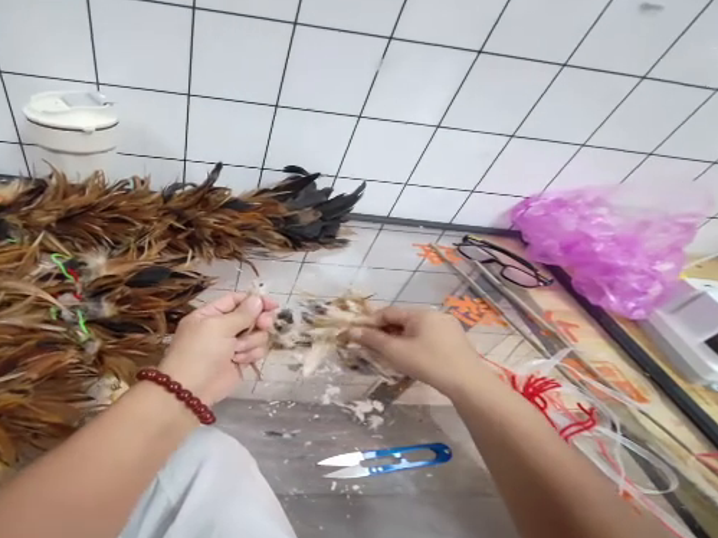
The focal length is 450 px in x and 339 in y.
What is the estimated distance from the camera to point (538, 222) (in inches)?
28.36

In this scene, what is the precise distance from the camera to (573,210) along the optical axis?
0.729 m

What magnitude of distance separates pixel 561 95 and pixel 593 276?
28.3cm

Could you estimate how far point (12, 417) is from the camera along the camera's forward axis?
0.245 m

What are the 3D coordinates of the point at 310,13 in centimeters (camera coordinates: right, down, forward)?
(-5.3, -32.8, 48.0)

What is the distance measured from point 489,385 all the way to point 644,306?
1.280 feet

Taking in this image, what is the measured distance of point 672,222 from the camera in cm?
65.1

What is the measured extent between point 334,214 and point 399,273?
1.008 feet

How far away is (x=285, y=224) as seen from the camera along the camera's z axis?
529 mm

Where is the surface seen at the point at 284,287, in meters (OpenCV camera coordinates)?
(-0.139, 0.046, 0.831)

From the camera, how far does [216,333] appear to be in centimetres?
30.1

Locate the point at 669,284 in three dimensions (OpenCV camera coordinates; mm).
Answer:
(342, 28, 605)

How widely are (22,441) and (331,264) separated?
1.973 feet

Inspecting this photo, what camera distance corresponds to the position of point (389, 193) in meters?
0.683

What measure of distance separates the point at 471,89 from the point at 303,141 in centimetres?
20.0

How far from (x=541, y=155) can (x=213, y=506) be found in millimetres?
670

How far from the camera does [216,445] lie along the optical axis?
415 millimetres

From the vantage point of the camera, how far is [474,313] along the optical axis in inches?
22.18
